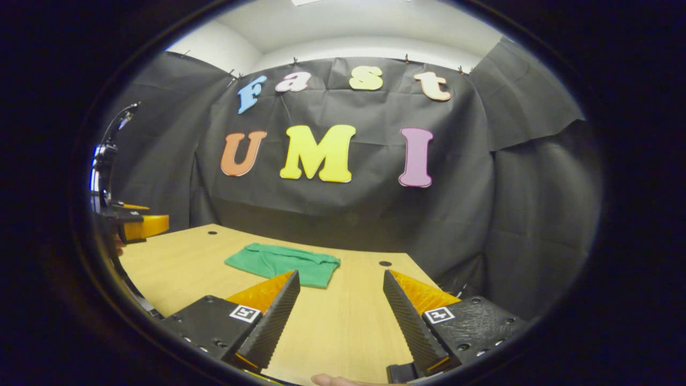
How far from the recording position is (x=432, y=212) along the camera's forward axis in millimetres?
701

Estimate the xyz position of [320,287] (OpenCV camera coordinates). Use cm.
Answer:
(-7.0, 30.2, 44.1)

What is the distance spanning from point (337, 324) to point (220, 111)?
1482 mm

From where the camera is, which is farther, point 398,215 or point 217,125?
point 217,125

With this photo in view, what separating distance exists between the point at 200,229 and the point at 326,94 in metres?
1.131

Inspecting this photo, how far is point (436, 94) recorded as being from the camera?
2.274 feet

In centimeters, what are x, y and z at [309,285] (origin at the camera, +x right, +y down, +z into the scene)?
(-10.4, 29.7, 44.2)

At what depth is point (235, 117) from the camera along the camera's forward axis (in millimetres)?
868

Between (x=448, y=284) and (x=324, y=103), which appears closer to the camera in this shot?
(x=448, y=284)

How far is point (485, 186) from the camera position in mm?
622

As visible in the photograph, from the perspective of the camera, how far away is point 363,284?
1.575 feet

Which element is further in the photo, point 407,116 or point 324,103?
point 324,103

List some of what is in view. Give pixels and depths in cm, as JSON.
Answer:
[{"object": "shirt", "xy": [282, 264], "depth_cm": 54.3}]

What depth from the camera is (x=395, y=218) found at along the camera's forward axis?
2.407ft

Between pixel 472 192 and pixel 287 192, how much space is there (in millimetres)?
888

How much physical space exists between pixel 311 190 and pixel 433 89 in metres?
0.947

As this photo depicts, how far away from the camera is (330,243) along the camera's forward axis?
2.610 feet

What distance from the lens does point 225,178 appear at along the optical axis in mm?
816
